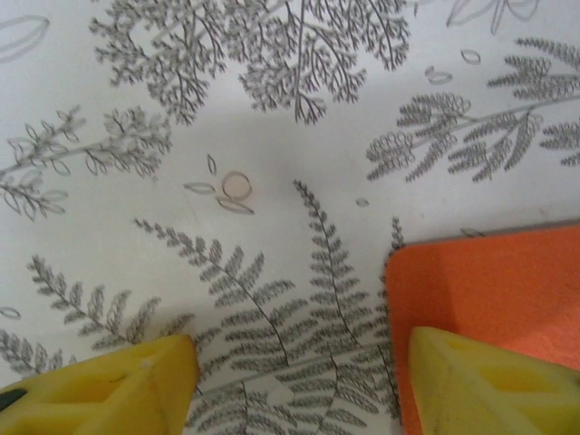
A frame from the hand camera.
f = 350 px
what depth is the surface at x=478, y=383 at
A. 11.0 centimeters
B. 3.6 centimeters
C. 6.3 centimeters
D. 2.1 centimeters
C
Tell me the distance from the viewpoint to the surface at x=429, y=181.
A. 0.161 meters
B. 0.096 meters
B
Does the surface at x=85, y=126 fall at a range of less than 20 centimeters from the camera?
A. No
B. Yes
B
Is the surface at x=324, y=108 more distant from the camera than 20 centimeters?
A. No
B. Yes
A
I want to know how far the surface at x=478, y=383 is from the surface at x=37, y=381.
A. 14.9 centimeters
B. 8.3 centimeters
B
